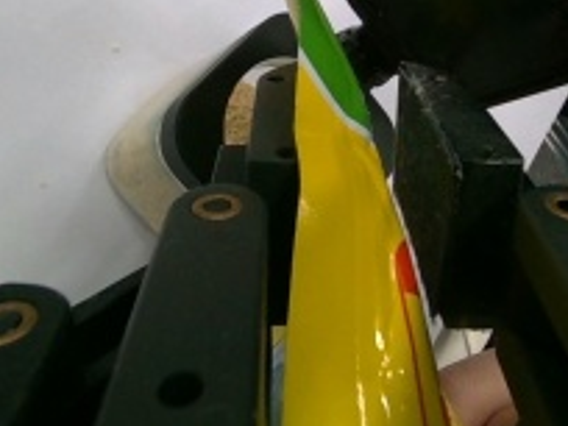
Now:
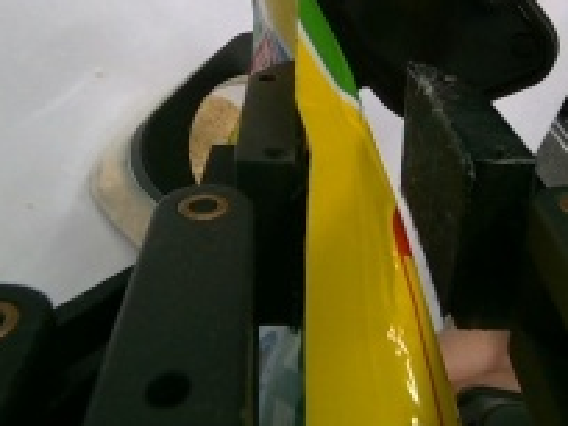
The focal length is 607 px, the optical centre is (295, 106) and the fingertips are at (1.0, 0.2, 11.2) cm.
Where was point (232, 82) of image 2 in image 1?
[269, 62]
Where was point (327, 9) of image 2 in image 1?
out of view
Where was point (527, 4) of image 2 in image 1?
out of view
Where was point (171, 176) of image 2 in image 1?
[202, 160]
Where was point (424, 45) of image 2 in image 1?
[464, 35]
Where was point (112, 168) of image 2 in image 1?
[131, 148]
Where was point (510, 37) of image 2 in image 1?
[559, 30]
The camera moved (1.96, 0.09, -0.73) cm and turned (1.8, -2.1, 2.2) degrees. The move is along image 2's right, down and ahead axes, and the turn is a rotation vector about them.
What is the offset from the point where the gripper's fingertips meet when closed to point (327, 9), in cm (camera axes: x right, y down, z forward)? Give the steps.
Same point in image 1: out of view, so can't triangulate
Depth by eye ≈ 22.1 cm
Right of the camera = (x - centre x) × depth / focal length = (327 - 295) × 22.1 / 607 = 1.2 cm
Down from the camera = (y - centre y) × depth / focal length = (9 - 106) × 22.1 / 607 = -3.5 cm
From the fingertips = (right, down, depth) - fingertips = (1.2, -3.5, 22.1) - (1.0, 0.2, 11.2) = (0.2, -3.7, 10.9) cm
Between the fingers? no
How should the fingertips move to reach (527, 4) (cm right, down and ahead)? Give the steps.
Same point in image 1: out of view, so can't triangulate
Depth by eye ≈ 18.0 cm
Right of the camera = (x - centre x) × depth / focal length = (527 - 295) × 18.0 / 607 = 6.9 cm
Down from the camera = (y - centre y) × depth / focal length = (4 - 106) × 18.0 / 607 = -3.0 cm
From the fingertips = (right, down, depth) - fingertips = (6.9, -3.0, 18.0) - (1.0, 0.2, 11.2) = (5.9, -3.2, 6.8) cm
Between the fingers? no
